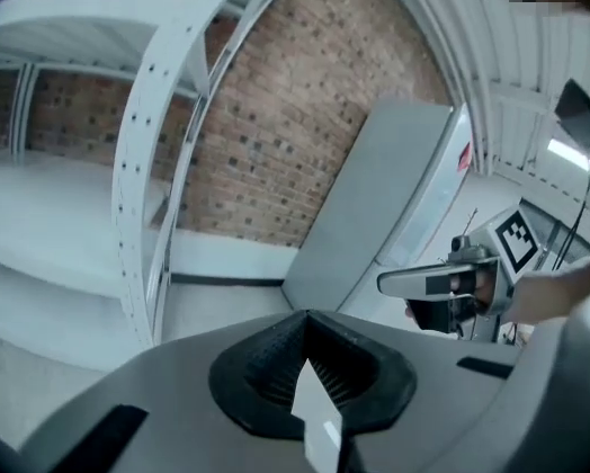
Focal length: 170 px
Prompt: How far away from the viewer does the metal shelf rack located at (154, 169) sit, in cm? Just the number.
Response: 65

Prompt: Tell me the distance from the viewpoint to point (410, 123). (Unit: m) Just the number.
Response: 0.64

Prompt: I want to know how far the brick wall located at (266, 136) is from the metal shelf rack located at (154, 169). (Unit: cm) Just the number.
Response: 58

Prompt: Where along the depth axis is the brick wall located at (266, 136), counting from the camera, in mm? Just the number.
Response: 804

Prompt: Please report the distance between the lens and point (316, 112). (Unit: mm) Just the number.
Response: 823

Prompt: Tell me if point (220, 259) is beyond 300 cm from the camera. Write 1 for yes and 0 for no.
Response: 0

